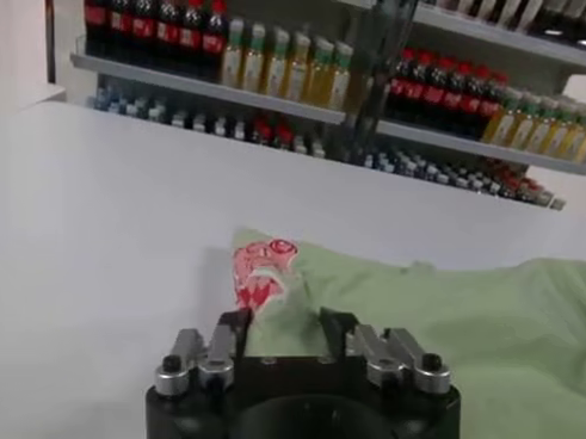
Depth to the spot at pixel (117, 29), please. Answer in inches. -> Approx. 46.2in
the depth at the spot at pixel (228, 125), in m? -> Approx. 1.440m
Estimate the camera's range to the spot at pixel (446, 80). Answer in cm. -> Approx. 136.5cm
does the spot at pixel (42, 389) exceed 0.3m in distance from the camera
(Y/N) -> N
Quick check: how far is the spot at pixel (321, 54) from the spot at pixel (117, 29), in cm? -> Approx. 64.1cm
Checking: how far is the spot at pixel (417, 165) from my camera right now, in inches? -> Approx. 59.6in
